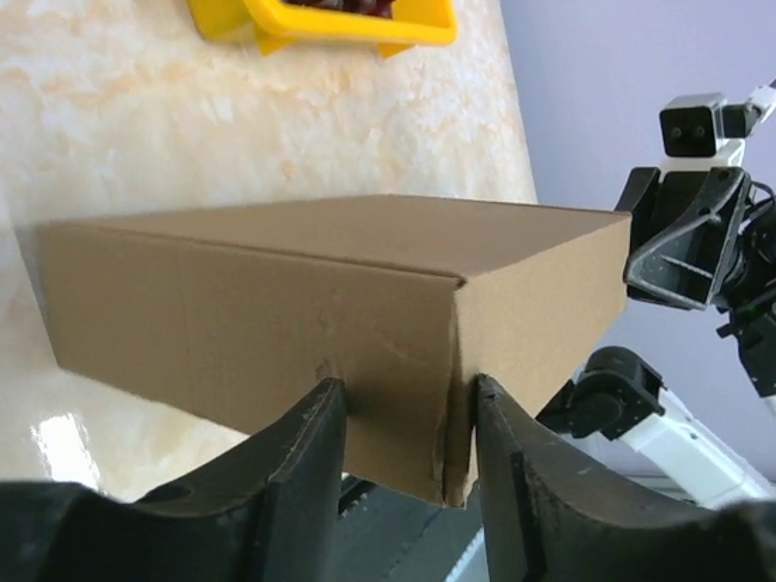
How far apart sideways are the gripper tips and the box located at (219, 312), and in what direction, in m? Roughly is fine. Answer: 0.06 m to the left
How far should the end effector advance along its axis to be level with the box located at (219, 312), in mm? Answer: Roughly 27 mm
